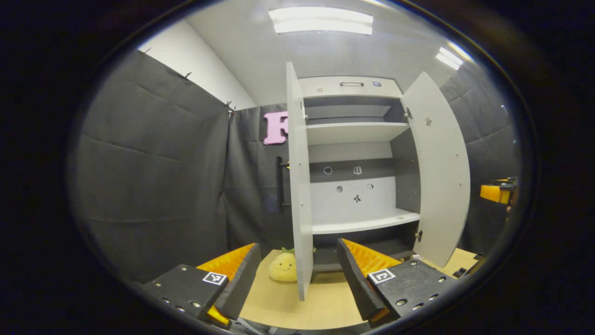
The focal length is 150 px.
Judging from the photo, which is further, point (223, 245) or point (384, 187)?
point (223, 245)

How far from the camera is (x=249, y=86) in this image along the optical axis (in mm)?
2268

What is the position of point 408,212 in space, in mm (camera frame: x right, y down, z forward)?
(554, 237, 557)

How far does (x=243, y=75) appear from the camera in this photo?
1940 mm

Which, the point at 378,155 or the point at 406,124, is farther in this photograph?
the point at 378,155

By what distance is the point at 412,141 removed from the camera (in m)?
0.509

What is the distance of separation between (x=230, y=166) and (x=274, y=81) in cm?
205.4

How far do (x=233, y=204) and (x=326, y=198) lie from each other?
0.702 meters

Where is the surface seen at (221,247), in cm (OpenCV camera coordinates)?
(-64.8, 76.0, 100.3)

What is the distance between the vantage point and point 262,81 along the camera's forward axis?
7.032ft

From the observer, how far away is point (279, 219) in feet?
3.399

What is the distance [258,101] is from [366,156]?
2798 mm

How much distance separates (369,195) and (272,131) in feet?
2.798

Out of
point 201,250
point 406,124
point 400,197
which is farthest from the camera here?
point 201,250

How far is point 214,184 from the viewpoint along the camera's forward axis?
3.434ft

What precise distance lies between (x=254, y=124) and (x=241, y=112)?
0.708 ft

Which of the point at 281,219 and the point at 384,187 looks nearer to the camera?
the point at 384,187

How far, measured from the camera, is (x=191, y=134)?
0.955 meters

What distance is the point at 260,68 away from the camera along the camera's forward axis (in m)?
1.813

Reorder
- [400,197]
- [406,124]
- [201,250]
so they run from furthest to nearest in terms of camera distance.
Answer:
[201,250] → [400,197] → [406,124]

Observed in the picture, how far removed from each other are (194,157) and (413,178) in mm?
1438

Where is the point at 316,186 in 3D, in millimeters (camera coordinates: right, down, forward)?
(116, 108, 839)

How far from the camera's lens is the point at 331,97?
59.5cm
